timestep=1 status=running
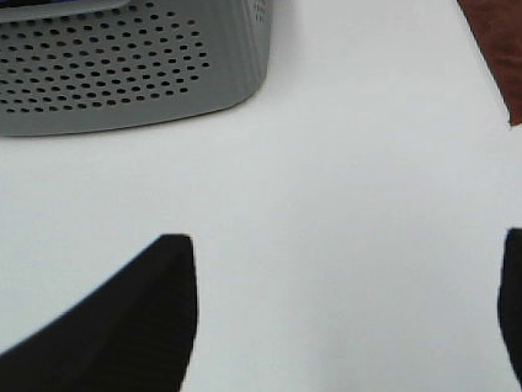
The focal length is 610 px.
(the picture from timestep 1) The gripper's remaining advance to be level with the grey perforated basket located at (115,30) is 11 in.
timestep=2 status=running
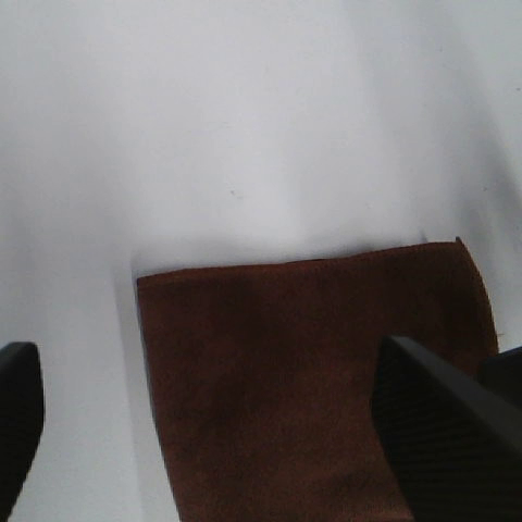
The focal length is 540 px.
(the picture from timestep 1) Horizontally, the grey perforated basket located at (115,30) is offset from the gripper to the left.
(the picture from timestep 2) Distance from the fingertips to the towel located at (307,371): 6 in.
